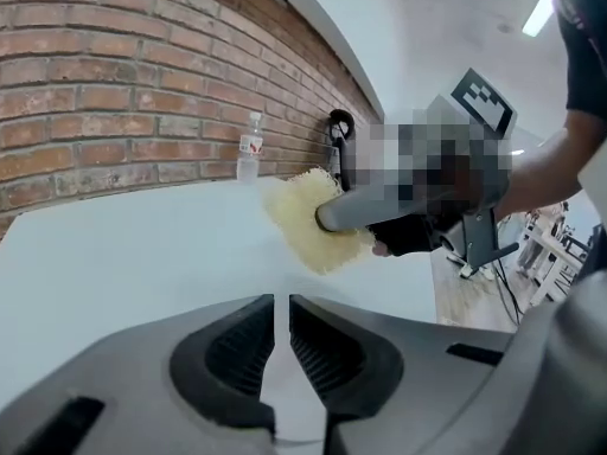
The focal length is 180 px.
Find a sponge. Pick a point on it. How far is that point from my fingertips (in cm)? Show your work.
Where the fingertips would meet: pixel (295, 290), depth ≈ 11.0 cm
Sponge: pixel (292, 204), depth ≈ 14.5 cm
Forward = object depth - fingertip depth = 14.5 - 11.0 = 3.5 cm
Right of the fingertips ≈ -0.1 cm
Down from the fingertips ≈ -5.7 cm
Straight-line distance = sqrt(forward^2 + right^2 + down^2) = sqrt(3.5^2 + (-0.1)^2 + (-5.7)^2) = 6.7 cm
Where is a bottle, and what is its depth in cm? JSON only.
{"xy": [250, 145], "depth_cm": 52.1}
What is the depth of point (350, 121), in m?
0.86
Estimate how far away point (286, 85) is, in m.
0.64
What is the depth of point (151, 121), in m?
0.34
